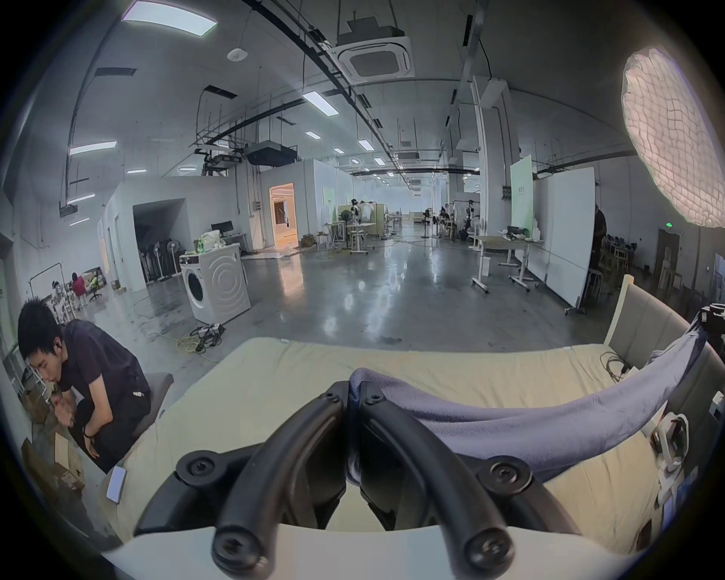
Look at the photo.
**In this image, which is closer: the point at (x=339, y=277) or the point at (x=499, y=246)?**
The point at (x=499, y=246).

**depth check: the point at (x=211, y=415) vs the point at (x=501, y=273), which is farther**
The point at (x=501, y=273).

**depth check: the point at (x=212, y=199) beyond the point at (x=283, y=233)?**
Nope.

